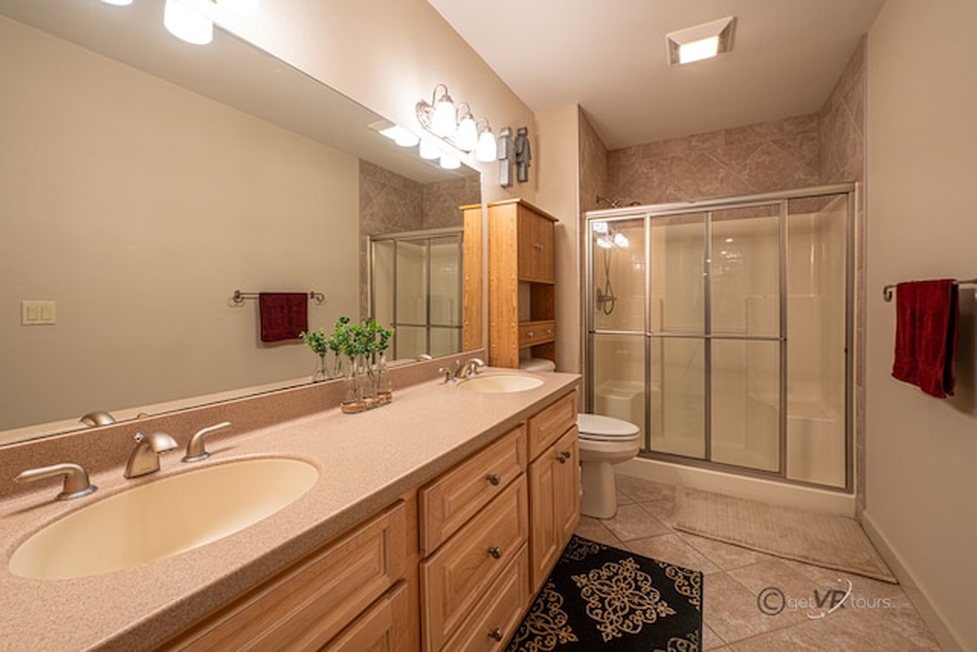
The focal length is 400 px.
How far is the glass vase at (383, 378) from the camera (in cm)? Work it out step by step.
Edges: (379, 351), (385, 404)
Actual size ~ 19.2 cm
Size in pixels = sqrt((385 - 379)**2 + (404 - 351)**2) = 53 px
Depth = focal length * actual size / size in pixels = 400 * 19.2 / 53 = 144.9 cm
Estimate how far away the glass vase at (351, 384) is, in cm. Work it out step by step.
Edges: (357, 355), (351, 406)
Actual size ~ 17.6 cm
Size in pixels = sqrt((357 - 351)**2 + (406 - 355)**2) = 51 px
Depth = focal length * actual size / size in pixels = 400 * 17.6 / 51 = 138.0 cm
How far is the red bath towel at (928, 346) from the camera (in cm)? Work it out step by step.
Edges: (937, 279), (933, 397)
Actual size ~ 39.4 cm
Size in pixels = sqrt((937 - 933)**2 + (397 - 279)**2) = 118 px
Depth = focal length * actual size / size in pixels = 400 * 39.4 / 118 = 133.6 cm
